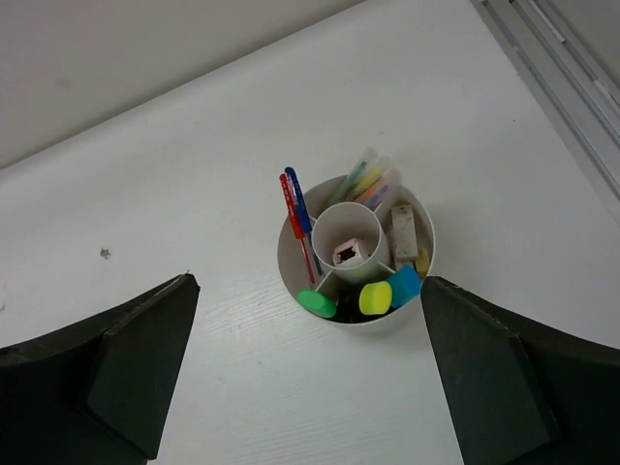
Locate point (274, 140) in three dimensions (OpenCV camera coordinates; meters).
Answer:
(-0.045, -0.128, 0.543)

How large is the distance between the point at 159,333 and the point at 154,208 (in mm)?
490

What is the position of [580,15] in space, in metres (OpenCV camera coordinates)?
(0.348, -0.273, 0.479)

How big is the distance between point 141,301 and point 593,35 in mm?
598

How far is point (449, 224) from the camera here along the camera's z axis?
42.5cm

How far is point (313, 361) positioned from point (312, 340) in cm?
2.3

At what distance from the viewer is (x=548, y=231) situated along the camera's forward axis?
1.280ft

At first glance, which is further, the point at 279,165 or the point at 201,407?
the point at 279,165

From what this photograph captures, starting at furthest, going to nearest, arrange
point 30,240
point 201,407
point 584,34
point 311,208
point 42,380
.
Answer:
point 30,240
point 584,34
point 201,407
point 311,208
point 42,380

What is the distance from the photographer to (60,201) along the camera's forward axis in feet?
2.091

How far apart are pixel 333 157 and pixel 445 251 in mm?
187

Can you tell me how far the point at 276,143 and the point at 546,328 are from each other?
483 mm

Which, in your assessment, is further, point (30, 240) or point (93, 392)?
point (30, 240)

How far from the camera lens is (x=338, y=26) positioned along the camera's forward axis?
1.913ft

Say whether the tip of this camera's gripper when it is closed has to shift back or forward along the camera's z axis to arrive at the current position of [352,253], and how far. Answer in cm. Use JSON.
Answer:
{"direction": "forward", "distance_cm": 21.3}

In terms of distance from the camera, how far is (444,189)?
17.35 inches

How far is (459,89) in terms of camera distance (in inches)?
18.91

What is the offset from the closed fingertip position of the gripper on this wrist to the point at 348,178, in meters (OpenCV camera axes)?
(0.041, -0.072, 0.230)

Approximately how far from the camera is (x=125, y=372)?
0.095 meters

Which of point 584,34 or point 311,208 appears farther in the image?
point 584,34

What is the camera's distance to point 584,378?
0.198 feet

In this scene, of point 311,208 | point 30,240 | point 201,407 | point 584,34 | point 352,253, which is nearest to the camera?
point 352,253

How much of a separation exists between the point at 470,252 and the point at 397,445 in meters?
0.208

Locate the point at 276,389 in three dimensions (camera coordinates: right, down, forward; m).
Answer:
(-0.033, 0.175, 0.419)

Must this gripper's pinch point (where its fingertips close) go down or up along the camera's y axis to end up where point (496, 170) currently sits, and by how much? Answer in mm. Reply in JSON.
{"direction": "up", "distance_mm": 90}

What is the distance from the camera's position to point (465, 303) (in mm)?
108

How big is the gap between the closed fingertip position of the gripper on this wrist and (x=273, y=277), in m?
0.323
